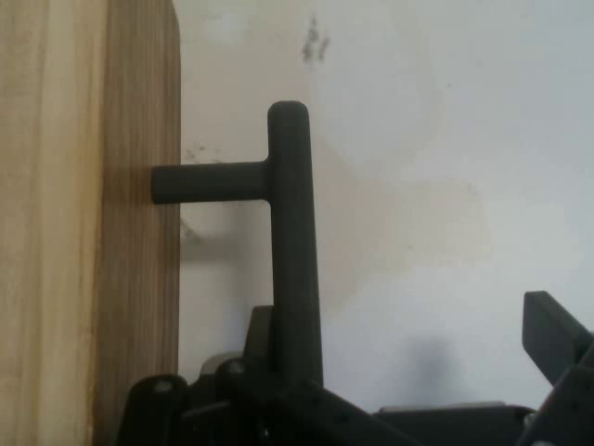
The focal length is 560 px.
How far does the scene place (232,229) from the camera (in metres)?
0.26

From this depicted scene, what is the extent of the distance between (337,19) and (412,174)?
0.09 metres

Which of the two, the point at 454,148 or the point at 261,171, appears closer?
the point at 261,171

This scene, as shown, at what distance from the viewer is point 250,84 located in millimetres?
283

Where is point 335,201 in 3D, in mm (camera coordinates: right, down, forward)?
(18, -10, 268)

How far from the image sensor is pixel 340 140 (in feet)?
0.91

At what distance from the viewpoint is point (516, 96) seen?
286 mm

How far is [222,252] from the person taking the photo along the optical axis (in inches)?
10.24

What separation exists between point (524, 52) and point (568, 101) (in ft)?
0.11

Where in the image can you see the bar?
(296, 252)

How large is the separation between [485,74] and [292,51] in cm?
9.9

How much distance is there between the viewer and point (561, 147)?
0.28 m

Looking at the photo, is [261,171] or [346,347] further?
[346,347]

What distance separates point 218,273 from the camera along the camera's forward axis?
10.14 inches

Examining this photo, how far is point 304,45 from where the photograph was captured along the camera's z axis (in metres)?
0.29

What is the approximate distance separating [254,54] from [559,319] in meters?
0.20

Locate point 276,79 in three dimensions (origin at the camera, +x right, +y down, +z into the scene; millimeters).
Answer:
(-11, -72, 284)

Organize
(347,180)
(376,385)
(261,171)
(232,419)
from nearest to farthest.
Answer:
(232,419) < (261,171) < (376,385) < (347,180)
